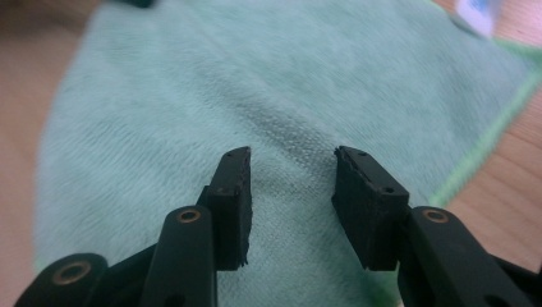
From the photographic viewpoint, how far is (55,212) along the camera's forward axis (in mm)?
117

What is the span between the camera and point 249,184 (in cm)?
9.2

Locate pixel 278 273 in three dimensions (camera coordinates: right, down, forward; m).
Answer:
(0.002, 0.038, 0.087)

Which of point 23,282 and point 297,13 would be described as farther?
point 297,13

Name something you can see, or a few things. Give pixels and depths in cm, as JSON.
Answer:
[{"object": "cloth", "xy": [269, 82], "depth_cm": 13.9}]

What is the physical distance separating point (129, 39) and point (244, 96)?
9.3 cm

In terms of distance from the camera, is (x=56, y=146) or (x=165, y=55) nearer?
(x=56, y=146)

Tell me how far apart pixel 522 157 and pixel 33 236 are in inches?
8.16

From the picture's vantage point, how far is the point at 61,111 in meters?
0.141

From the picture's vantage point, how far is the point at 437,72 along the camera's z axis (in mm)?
143

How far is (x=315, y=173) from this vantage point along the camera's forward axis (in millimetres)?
102

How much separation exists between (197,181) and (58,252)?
0.054m

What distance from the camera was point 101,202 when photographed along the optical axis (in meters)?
0.099

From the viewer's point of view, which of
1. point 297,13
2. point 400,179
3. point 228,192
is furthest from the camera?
point 297,13

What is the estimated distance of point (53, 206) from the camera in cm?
11.9

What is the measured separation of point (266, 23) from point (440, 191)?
5.15 inches

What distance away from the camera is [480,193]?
0.364ft

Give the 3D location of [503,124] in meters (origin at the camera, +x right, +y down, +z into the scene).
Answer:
(0.106, -0.013, 0.126)
